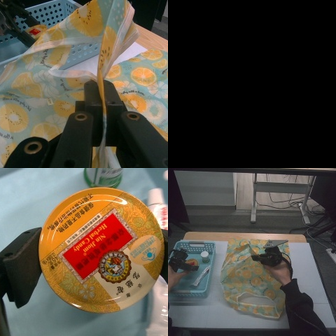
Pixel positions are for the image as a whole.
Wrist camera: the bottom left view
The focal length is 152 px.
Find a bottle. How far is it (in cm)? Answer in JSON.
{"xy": [103, 176], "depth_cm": 13.4}
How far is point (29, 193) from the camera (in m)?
0.153
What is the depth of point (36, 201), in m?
0.152
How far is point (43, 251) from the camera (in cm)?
7.9
